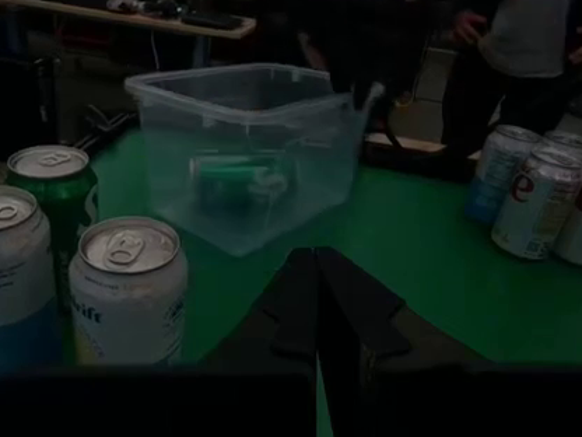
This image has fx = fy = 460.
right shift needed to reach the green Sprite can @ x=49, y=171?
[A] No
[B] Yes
A
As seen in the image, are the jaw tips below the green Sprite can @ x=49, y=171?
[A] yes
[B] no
A
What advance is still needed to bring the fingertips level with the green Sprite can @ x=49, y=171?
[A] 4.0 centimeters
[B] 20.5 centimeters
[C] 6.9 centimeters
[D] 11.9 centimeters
B
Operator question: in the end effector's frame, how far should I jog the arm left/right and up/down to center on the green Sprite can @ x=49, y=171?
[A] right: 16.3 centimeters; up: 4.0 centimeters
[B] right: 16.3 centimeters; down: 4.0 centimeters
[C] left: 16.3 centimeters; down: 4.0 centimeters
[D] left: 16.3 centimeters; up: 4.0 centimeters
C
